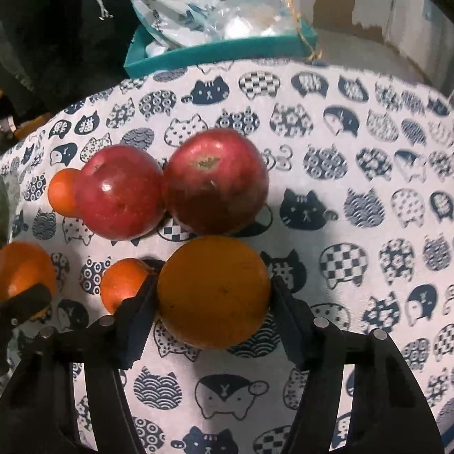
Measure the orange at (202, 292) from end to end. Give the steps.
Real size ≈ 5.6 cm
Edges: (157, 292), (270, 292)
Size in the image = 270 − 157 = 113 px
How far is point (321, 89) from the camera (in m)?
0.165
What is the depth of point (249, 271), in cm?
9.9
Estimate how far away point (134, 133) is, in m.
0.199
